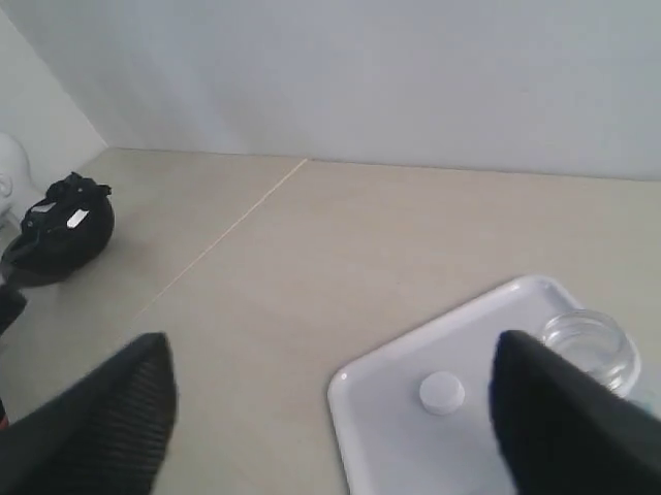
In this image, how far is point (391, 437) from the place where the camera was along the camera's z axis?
0.50 metres

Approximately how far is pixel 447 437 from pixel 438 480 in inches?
1.53

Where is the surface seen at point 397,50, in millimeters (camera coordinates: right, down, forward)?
(91, -235, 687)

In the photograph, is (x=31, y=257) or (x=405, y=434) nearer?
(x=405, y=434)

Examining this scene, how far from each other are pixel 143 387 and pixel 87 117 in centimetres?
172.7

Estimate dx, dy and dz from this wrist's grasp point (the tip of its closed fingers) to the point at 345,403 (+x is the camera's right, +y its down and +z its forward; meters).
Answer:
(0.016, 0.162, 0.437)

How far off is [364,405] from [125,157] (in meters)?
1.57

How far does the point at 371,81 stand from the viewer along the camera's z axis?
2.500 feet

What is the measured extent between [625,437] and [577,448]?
0.01 meters

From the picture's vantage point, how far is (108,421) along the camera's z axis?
8.8 centimetres

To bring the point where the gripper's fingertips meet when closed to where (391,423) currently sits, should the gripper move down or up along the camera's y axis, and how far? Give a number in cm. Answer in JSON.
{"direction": "down", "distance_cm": 16.5}

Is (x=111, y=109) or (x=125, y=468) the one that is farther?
(x=111, y=109)

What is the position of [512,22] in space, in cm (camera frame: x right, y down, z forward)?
(19.8, -21.9, 55.3)

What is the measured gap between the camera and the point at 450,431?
0.48m

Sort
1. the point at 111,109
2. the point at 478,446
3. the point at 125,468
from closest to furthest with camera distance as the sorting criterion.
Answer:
the point at 125,468 → the point at 478,446 → the point at 111,109

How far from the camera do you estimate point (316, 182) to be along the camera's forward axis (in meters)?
1.00

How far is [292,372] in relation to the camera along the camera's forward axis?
630 mm

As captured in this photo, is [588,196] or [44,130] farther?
[44,130]

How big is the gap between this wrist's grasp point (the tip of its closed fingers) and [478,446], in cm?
39.3

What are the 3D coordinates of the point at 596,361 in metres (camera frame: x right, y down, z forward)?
(0.116, 0.059, 0.223)

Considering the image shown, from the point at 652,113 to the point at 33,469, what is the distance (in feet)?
2.02

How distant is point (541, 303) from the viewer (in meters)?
0.54

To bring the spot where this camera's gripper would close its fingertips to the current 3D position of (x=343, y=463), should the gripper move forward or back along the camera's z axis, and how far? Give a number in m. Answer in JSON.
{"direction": "forward", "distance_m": 0.384}

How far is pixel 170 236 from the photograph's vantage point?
1126mm

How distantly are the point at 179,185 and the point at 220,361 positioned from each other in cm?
75.6

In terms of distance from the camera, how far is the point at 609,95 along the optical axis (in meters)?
0.55

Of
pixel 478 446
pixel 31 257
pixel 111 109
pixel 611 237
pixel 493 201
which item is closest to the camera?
pixel 478 446
